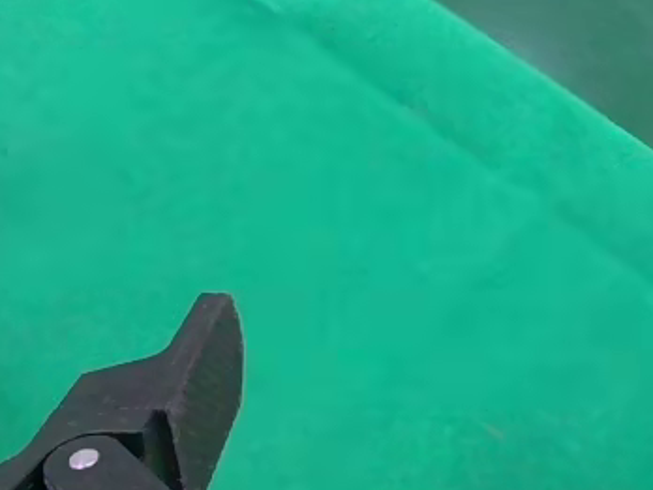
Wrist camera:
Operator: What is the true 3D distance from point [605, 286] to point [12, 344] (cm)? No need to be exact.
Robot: 39cm
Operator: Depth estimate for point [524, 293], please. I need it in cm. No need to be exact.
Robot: 48cm
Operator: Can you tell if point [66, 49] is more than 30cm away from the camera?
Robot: Yes
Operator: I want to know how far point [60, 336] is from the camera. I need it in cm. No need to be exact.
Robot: 57cm
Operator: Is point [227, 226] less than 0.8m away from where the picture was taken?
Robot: Yes
